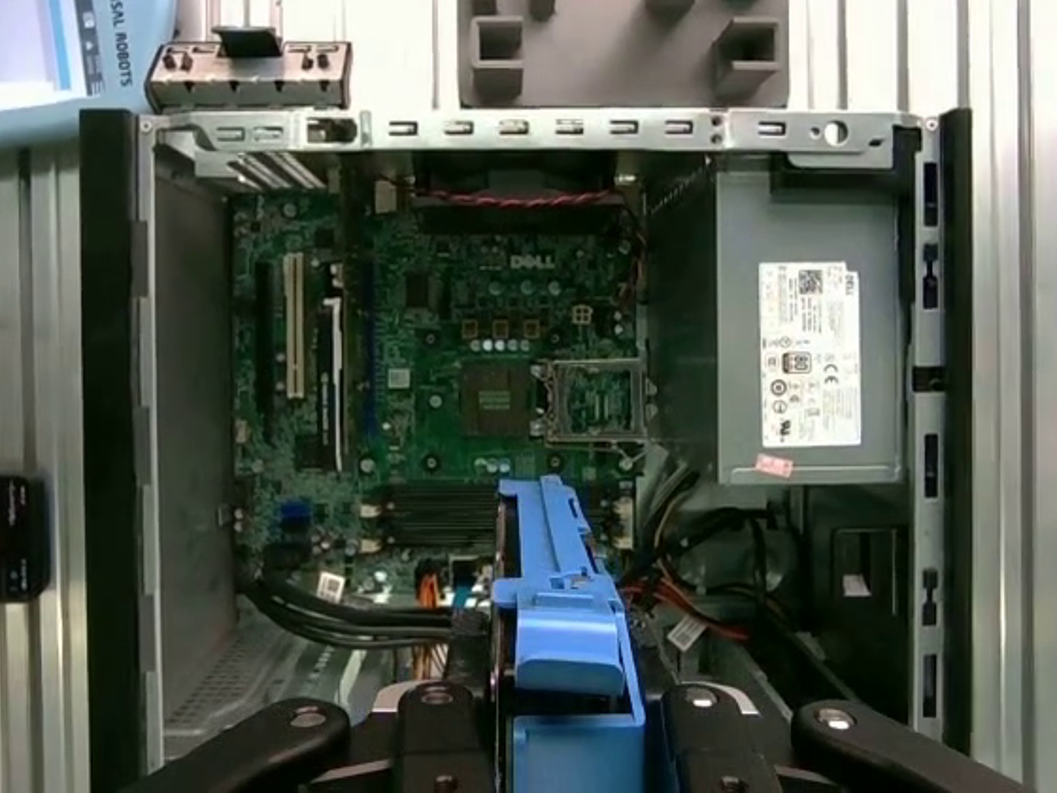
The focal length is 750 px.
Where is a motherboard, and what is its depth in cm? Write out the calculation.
Location: (474, 378)
Edge pixels: (235, 390), (645, 385)
Span in the image = sqrt((645 - 235)**2 + (390 - 385)**2) = 410 px
True span ~ 24.5 cm
Depth = focal length * true span / span in the image = 750 * 24.5 / 410 = 44.8 cm
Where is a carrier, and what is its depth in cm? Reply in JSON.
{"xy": [557, 612], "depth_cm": 13.3}
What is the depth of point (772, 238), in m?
0.315
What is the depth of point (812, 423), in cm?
31.5
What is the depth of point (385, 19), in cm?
46.4
